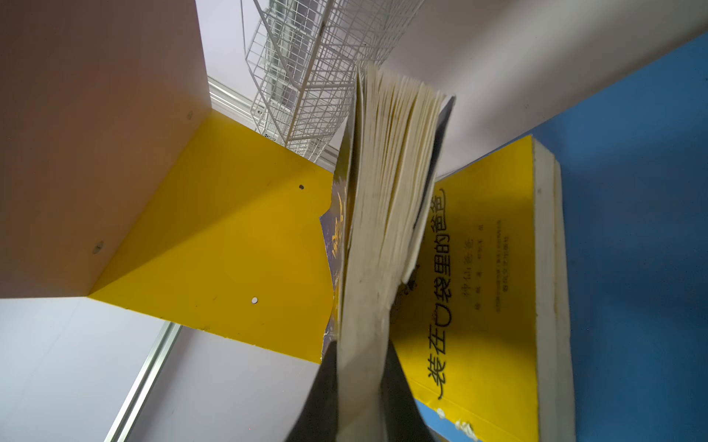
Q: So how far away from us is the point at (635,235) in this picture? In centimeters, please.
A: 11.1 cm
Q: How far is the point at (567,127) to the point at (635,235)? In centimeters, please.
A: 7.7 cm
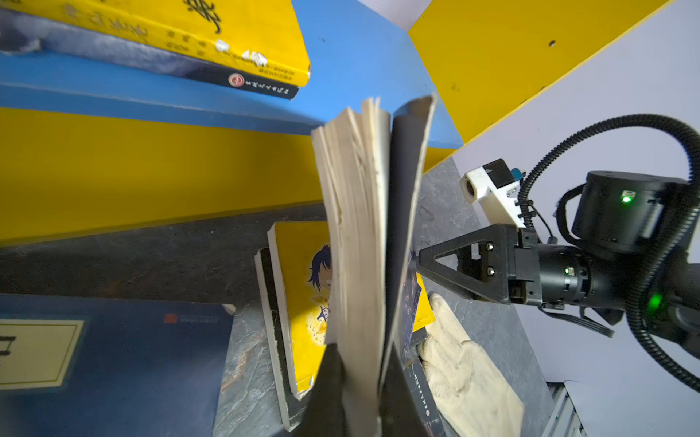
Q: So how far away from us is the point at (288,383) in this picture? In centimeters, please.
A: 22.2 cm
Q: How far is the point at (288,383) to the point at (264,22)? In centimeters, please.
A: 25.8 cm
